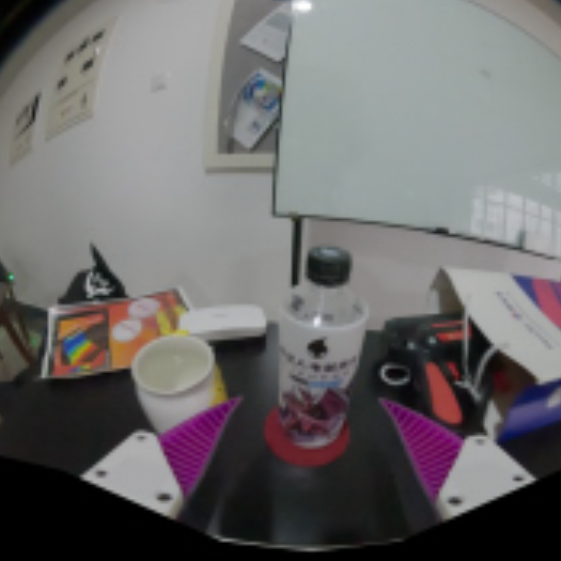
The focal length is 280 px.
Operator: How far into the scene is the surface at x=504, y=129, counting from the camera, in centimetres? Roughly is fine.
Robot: 48 centimetres
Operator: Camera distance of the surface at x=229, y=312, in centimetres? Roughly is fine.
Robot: 41 centimetres
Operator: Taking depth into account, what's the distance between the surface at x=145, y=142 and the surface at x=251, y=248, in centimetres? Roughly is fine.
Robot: 72 centimetres
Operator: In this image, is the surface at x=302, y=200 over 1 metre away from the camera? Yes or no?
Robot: no
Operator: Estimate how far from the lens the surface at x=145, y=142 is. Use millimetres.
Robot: 1048 millimetres
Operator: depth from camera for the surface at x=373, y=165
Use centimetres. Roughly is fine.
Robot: 59 centimetres
